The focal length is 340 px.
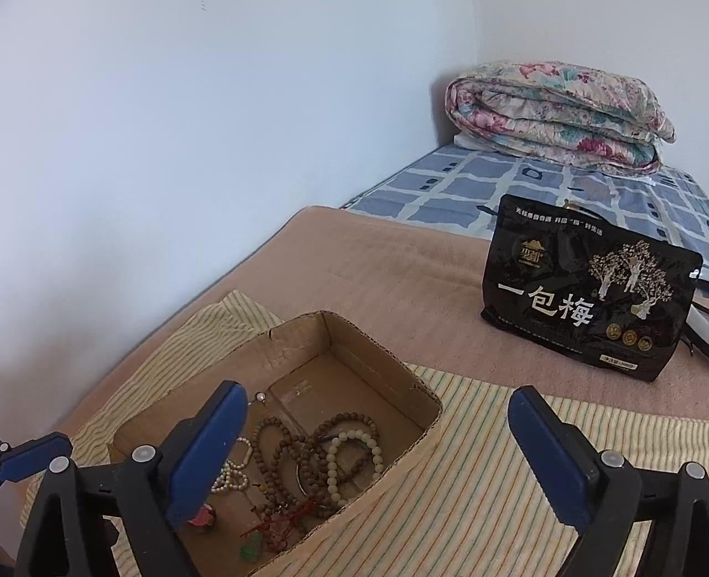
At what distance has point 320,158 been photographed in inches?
25.78

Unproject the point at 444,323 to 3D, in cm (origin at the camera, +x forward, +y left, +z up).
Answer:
(39.1, -10.6, -4.1)

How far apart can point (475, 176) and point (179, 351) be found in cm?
76.5

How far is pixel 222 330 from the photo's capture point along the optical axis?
1.379ft

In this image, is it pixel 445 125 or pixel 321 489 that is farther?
pixel 445 125

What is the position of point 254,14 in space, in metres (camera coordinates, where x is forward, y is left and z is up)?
(0.408, 0.173, 0.450)

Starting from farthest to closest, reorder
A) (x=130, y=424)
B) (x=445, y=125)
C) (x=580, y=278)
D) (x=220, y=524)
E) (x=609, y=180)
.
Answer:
(x=445, y=125)
(x=609, y=180)
(x=580, y=278)
(x=130, y=424)
(x=220, y=524)

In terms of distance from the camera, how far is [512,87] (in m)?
0.80

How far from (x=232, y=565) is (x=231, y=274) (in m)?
0.42

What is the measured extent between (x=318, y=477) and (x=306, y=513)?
1.36 inches

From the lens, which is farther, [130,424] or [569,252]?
[569,252]

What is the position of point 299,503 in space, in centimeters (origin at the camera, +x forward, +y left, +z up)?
(23.5, 4.7, -17.4)

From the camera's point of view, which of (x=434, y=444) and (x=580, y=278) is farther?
(x=580, y=278)

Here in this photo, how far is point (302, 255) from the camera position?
1.781 feet

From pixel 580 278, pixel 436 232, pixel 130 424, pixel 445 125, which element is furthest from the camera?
pixel 445 125

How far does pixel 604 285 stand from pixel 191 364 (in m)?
0.47

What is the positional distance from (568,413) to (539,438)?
0.798ft

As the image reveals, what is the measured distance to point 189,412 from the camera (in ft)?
0.93

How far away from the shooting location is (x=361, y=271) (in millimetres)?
494

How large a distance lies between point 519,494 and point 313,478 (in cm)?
17.1

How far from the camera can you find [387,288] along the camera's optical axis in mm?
456

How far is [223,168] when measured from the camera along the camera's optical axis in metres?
0.49

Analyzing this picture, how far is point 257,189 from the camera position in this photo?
0.56m
